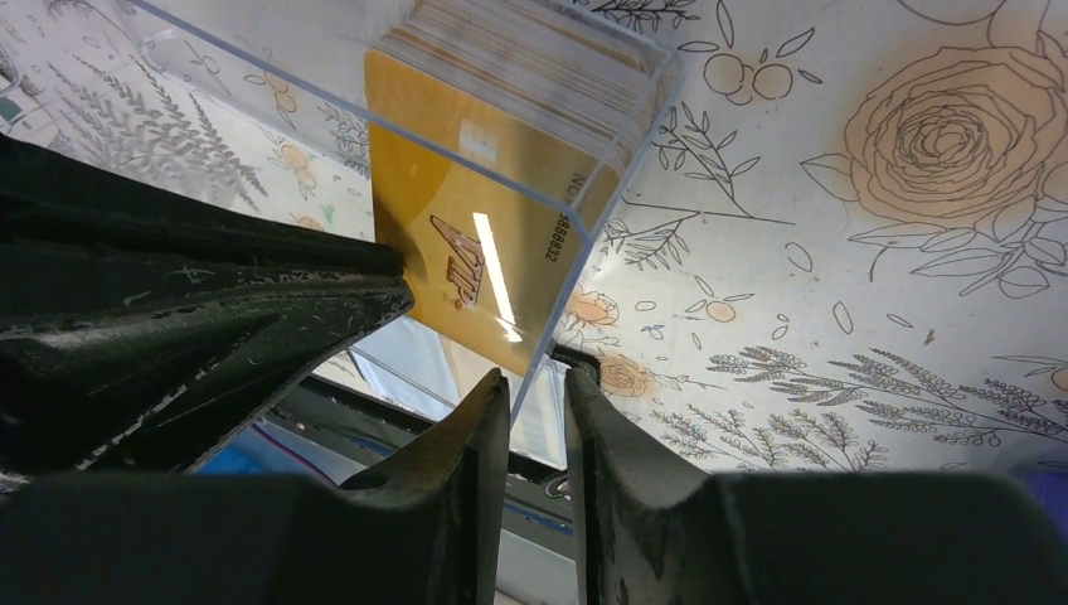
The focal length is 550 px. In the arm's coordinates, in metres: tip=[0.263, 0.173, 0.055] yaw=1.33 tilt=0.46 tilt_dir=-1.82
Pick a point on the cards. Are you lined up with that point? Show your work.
Cards: pixel (466, 216)
Where the gripper would land: (606, 255)
Error right in the picture ~ -0.019 m
Error up in the picture ~ 0.046 m
Picture right, in the arm's axes = (cos(yaw), sin(yaw)) = (cos(1.33), sin(1.33)) = (0.238, 0.971)
Picture up, in the arm's axes = (-sin(yaw), cos(yaw)) = (-0.971, 0.238)
Move = error right * picture right + error up * picture up = -0.019 * (0.238, 0.971) + 0.046 * (-0.971, 0.238) = (-0.049, -0.008) m
Target = tip + move = (0.263, 0.173) + (-0.049, -0.008) = (0.214, 0.165) m
Distance to move = sqrt((-0.049)**2 + (-0.008)**2) = 0.050 m
Lined up (within 0.02 m)? 0.050 >= 0.02, so no
